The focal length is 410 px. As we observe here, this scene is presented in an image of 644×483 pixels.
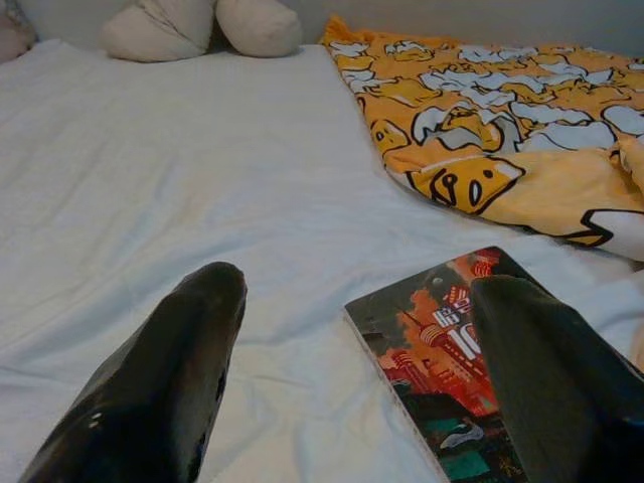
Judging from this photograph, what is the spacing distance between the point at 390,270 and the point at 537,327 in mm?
284

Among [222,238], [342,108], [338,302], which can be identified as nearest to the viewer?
[338,302]

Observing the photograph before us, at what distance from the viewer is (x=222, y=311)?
84 millimetres

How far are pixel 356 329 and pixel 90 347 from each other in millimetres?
189

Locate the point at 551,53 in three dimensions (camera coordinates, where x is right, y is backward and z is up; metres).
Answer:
(0.575, -1.032, 0.485)

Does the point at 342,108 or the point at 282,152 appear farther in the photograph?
the point at 342,108

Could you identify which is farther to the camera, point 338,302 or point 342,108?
point 342,108

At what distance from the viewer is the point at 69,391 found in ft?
0.850

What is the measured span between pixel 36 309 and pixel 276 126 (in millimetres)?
410

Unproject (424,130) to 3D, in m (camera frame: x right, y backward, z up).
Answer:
(0.140, -0.585, 0.162)

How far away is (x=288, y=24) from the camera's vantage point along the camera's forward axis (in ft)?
3.077

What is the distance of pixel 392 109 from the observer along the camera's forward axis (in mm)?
645

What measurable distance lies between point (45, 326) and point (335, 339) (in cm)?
21.3

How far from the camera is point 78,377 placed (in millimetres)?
267

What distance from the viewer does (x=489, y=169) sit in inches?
17.26

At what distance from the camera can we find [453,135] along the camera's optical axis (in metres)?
0.528

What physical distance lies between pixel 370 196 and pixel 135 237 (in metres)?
0.246

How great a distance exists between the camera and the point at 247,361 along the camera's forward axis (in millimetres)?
280

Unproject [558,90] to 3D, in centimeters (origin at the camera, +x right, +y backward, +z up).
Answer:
(44.2, -76.9, 29.2)

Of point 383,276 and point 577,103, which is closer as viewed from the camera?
point 383,276

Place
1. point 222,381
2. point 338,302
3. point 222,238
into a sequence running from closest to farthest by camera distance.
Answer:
point 222,381
point 338,302
point 222,238

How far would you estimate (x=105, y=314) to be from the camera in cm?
30.9

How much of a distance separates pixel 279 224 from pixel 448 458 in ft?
0.833
